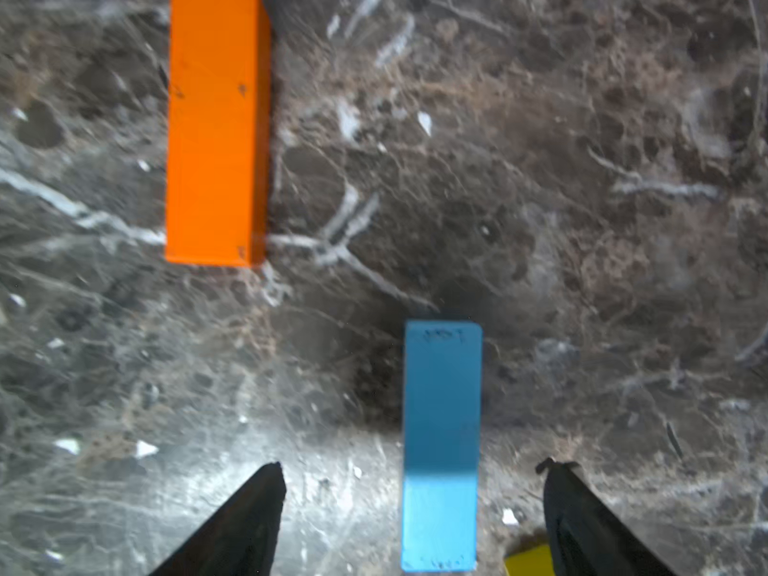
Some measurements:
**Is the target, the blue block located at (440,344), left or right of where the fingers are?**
Should be right.

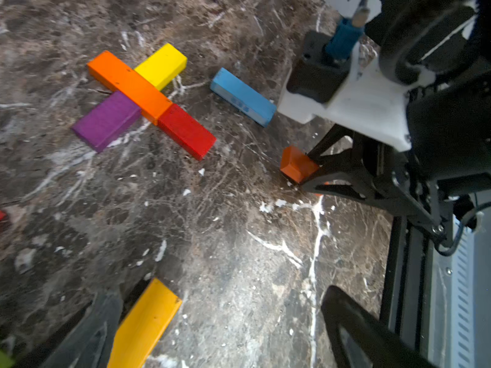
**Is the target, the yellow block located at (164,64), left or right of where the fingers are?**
Should be left.

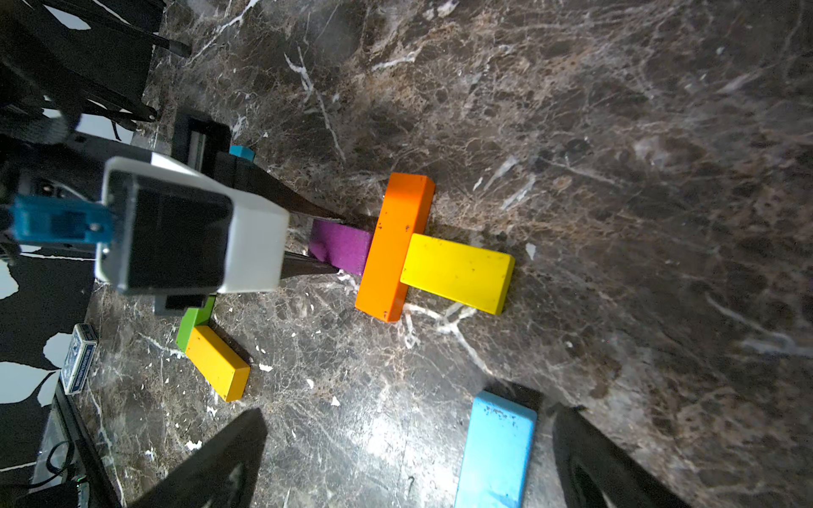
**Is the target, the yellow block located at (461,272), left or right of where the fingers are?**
Should be right.

